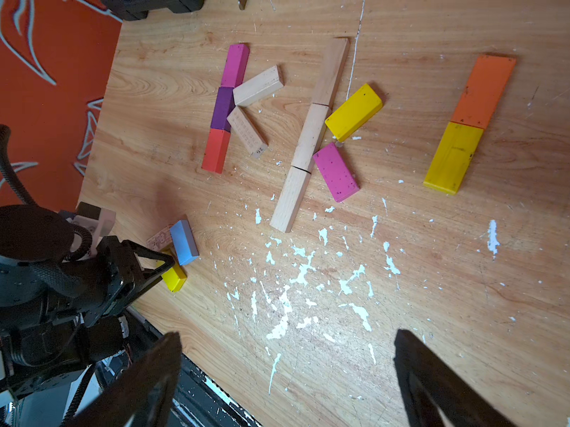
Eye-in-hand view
Query: Are you pointing at the small yellow block located at (363, 104) closely enough that the miss is under 0.047 m? (yes/no)
Result: No.
Query: How far away from the viewer does the small yellow block located at (363, 104) sit? Reply in plain English.
Result: Seen from the camera, the small yellow block located at (363, 104) lies at a depth of 0.267 m.
Query: am i left of the magenta block located at (342, 184)
(yes/no)
Result: Yes.
Query: Need depth of the magenta block located at (342, 184) from the camera. Reply in plain English.
Result: The estimated depth of the magenta block located at (342, 184) from the camera is 0.270 m.
Query: Is the tool tip left of the orange block located at (491, 72)? (yes/no)
Result: Yes.
Query: Tell me how far into the scene the orange block located at (491, 72) sits, measured from the camera. Reply in plain English.
Result: The camera is separated from the orange block located at (491, 72) by 0.217 m.
